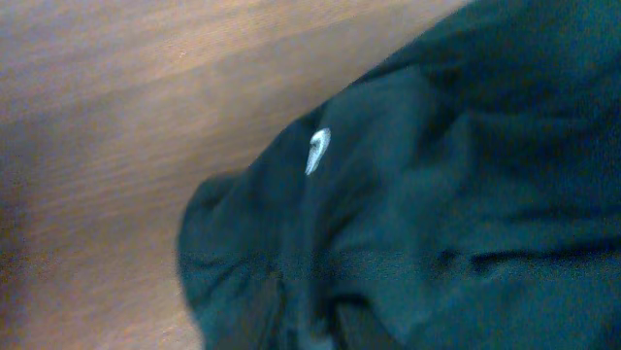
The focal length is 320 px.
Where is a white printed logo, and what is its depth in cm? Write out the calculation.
Position in the image: (320, 141)
Edge pixels: (314, 170), (322, 130)
Apparent span = sqrt((322 - 314)^2 + (170 - 130)^2) = 41 px
Real span: about 2.7 cm
Depth = focal length * real span / apparent span = 320 * 2.7 / 41 = 21.1 cm
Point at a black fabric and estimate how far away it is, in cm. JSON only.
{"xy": [447, 227], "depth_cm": 18.7}
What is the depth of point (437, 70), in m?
0.215
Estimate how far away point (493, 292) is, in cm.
17.7
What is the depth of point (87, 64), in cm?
26.5
